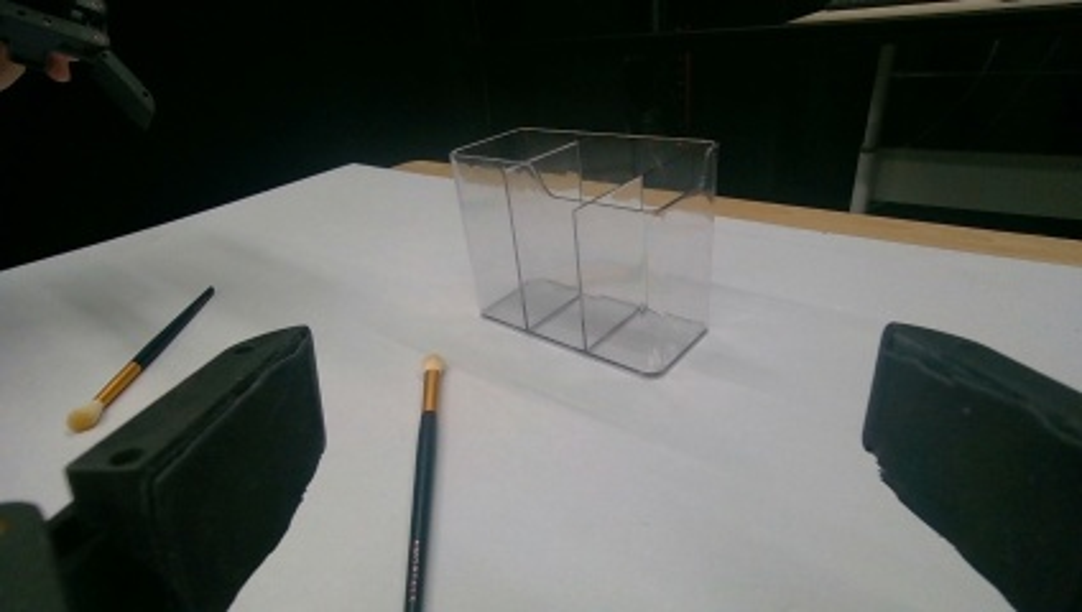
| the organizer width | 0.133 metres |
| the organizer range from camera | 0.250 metres |
| the makeup brush at x=85, y=416 observed depth | 0.281 metres |
